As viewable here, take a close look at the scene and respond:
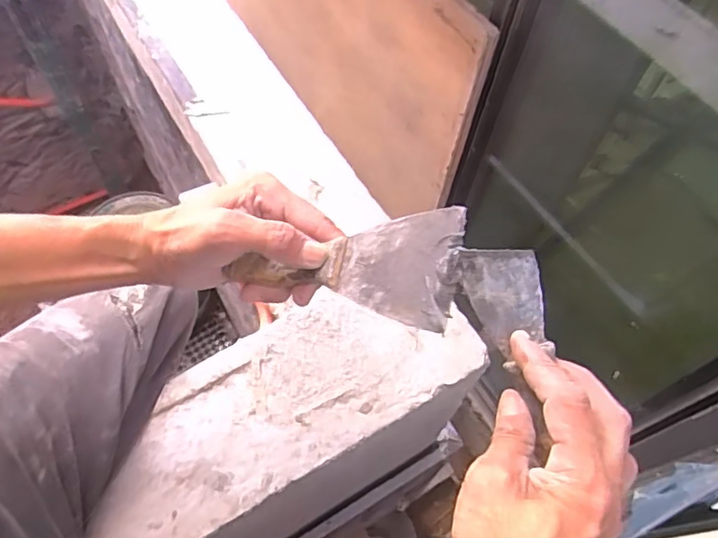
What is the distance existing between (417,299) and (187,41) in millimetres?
827

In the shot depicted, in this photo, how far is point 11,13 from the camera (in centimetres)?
137.4

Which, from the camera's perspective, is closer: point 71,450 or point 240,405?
point 71,450

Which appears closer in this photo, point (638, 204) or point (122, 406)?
point (122, 406)

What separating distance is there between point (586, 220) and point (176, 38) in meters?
1.170

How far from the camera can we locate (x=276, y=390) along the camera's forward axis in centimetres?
57.6

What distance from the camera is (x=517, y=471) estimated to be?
29.5cm

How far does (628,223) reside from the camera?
155.9cm

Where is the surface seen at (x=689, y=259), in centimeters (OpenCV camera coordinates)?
(88.8, -2.6, 153.4)

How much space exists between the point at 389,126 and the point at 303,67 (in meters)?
0.376

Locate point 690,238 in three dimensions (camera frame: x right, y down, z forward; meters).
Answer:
(0.870, -0.080, 1.497)

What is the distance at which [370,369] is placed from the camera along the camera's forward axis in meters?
0.594

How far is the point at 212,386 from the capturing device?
0.572m

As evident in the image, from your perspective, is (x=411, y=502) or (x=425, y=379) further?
(x=411, y=502)

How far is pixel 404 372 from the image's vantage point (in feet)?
1.961

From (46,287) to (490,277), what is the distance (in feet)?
0.909

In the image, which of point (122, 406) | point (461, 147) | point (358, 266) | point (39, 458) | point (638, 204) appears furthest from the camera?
point (638, 204)

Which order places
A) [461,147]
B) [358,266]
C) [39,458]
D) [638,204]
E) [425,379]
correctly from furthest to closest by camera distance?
[638,204]
[461,147]
[425,379]
[39,458]
[358,266]

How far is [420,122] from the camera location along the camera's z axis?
96.8cm

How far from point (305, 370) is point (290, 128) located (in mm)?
367

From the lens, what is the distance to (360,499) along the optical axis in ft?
2.950

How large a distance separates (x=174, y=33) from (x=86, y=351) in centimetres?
68.3

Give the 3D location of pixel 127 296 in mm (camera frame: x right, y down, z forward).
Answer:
(-228, 27, 561)
